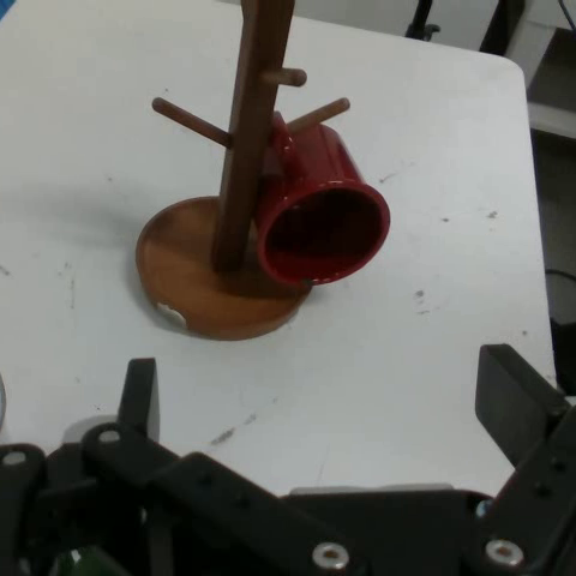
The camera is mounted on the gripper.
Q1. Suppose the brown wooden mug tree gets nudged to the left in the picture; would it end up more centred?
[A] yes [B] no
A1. B

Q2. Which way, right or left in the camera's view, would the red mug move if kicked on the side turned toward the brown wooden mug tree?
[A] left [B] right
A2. B

